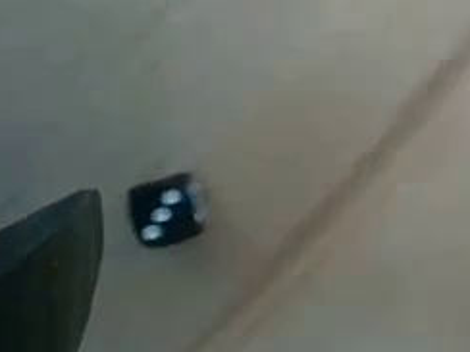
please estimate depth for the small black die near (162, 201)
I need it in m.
It's 0.130 m away.
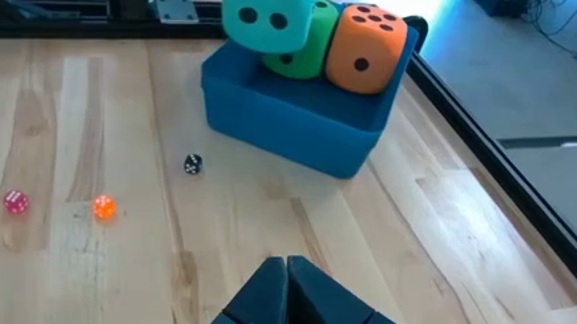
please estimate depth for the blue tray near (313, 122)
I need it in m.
It's 0.393 m away.
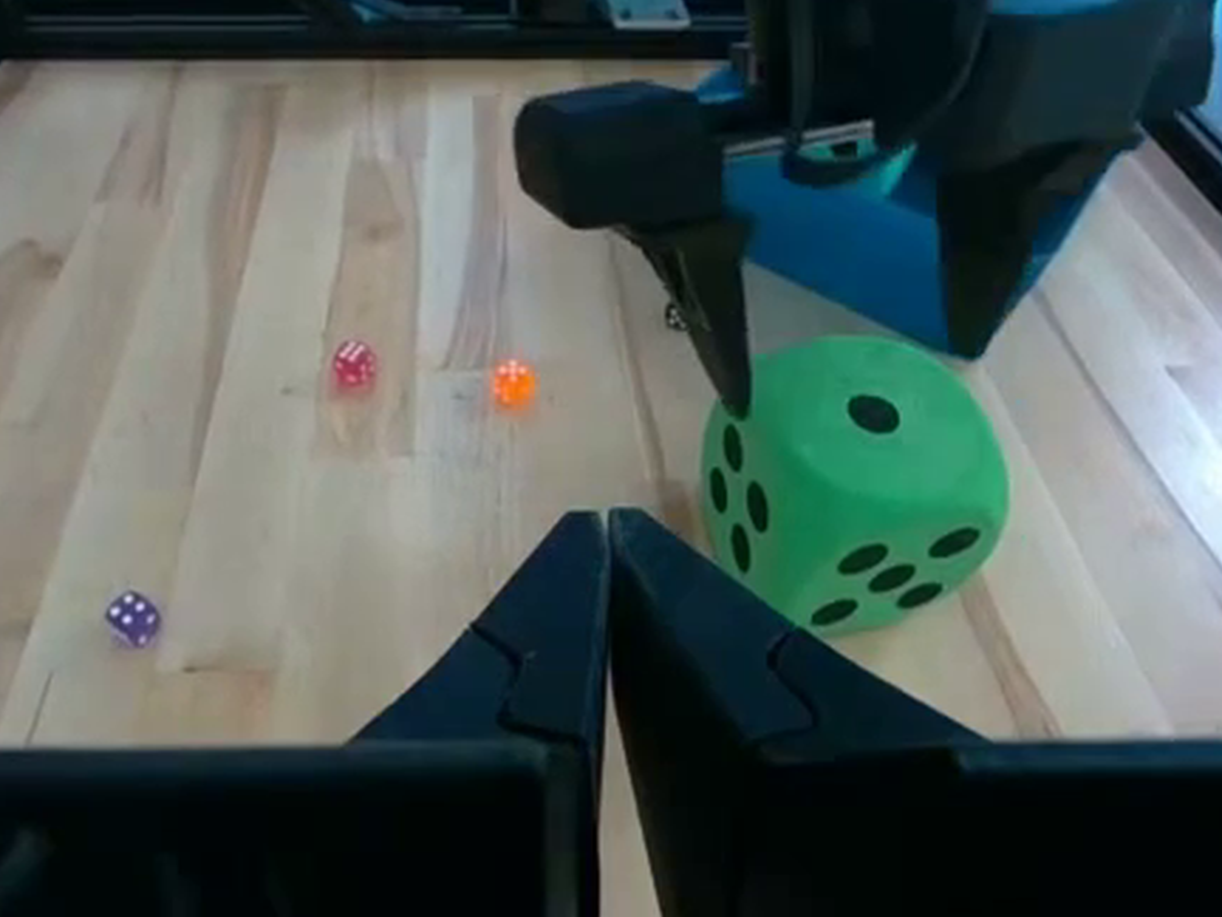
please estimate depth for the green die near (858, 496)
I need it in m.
It's 0.278 m away.
